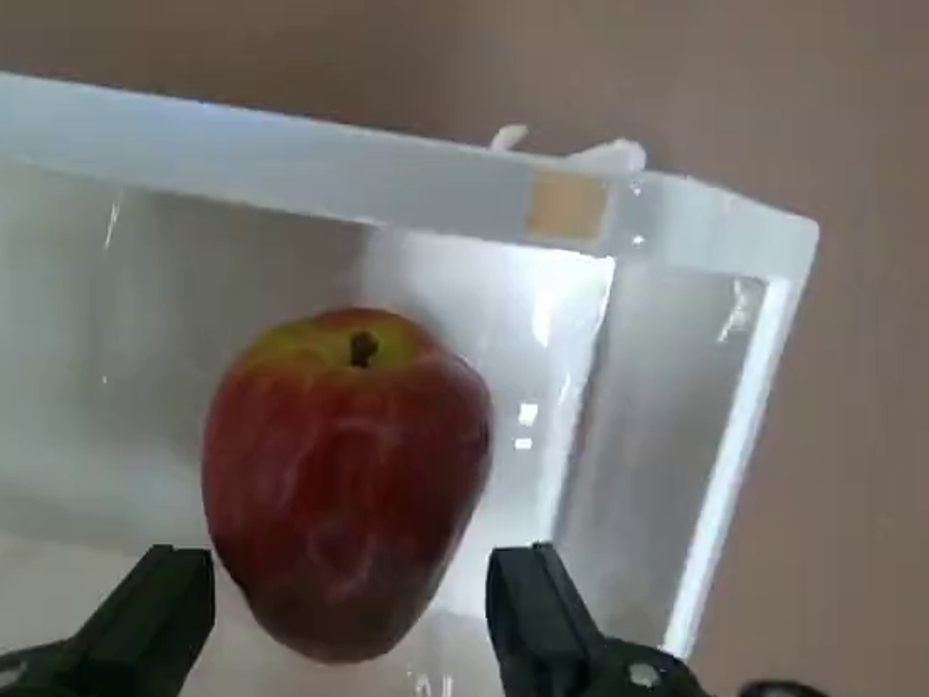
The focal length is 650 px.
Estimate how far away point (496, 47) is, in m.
0.178
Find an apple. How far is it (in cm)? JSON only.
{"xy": [345, 482], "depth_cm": 13.0}
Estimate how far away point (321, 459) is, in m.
0.131
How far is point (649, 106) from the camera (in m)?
0.180
